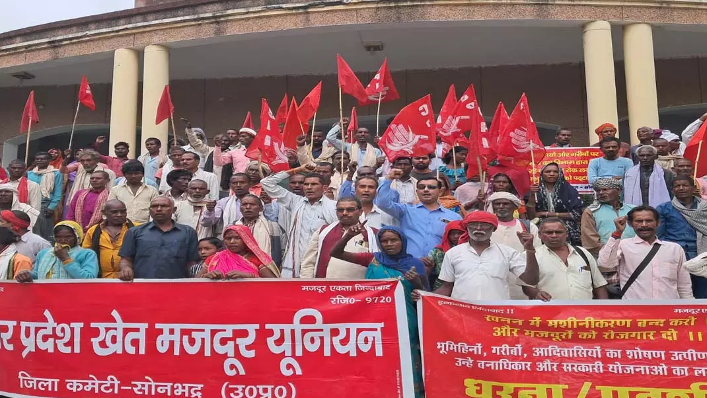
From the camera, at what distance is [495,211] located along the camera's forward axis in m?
4.78

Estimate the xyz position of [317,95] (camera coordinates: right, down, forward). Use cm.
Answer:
(-43, -123, 734)

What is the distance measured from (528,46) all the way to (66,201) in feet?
25.5

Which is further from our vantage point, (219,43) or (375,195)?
(219,43)

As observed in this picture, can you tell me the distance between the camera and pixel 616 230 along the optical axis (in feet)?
16.4

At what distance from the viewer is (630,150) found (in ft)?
24.8

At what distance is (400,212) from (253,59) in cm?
748

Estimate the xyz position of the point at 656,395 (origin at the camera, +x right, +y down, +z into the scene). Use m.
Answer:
(1.72, 1.11, 3.52)

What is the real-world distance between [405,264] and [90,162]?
4.20 meters

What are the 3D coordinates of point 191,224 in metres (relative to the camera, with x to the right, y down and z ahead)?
(-1.51, 0.24, 5.74)

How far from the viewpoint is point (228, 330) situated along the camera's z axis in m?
4.19

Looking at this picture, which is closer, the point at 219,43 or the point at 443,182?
the point at 443,182

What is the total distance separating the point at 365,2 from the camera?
945cm

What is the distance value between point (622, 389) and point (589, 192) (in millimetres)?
3303

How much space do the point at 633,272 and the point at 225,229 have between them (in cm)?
289

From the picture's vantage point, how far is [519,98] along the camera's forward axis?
11698 millimetres

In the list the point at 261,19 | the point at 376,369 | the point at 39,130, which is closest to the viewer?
the point at 376,369

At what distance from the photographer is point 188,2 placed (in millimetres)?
10030

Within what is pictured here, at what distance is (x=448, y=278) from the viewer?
4.09 meters

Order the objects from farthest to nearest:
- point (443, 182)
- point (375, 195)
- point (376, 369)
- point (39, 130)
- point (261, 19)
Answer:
point (39, 130)
point (261, 19)
point (443, 182)
point (375, 195)
point (376, 369)

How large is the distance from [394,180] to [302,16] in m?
4.76

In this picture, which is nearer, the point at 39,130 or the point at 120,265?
the point at 120,265

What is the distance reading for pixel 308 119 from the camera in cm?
737
